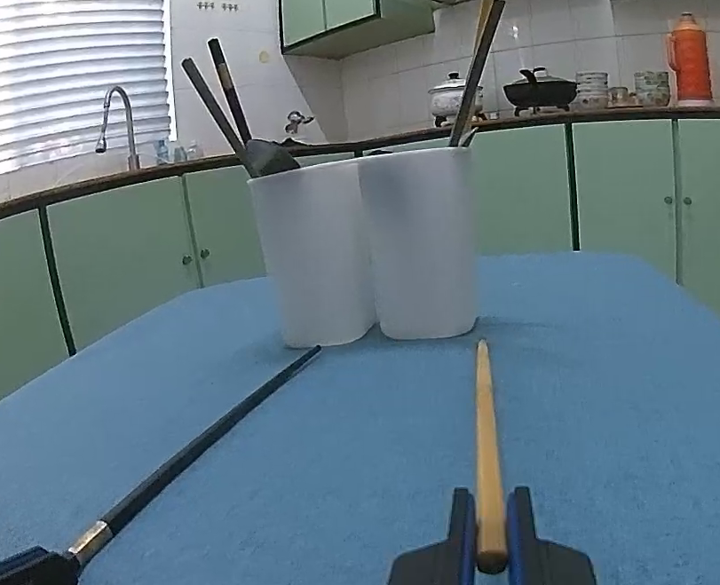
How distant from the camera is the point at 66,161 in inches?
72.76

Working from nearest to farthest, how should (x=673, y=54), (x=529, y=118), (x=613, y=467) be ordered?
(x=613, y=467) → (x=673, y=54) → (x=529, y=118)

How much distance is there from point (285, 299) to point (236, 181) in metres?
1.54

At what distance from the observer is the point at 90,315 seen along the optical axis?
4.789 ft

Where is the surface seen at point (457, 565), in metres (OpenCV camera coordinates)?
(0.016, 0.048, 0.087)

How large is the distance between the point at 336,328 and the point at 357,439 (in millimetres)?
151

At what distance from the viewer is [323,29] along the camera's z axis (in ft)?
7.85

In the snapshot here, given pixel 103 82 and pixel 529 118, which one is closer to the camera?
pixel 529 118

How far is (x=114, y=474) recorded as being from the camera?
23.6 cm

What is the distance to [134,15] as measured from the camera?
1990 mm

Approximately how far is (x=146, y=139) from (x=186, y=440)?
84.38 inches

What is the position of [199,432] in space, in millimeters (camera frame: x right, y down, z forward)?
(-84, 68, 266)

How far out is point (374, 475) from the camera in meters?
0.20

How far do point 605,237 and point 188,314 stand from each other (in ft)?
4.96

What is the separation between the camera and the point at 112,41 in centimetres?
193.3

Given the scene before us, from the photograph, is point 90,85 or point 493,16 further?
point 90,85

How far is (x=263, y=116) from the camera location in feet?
8.36
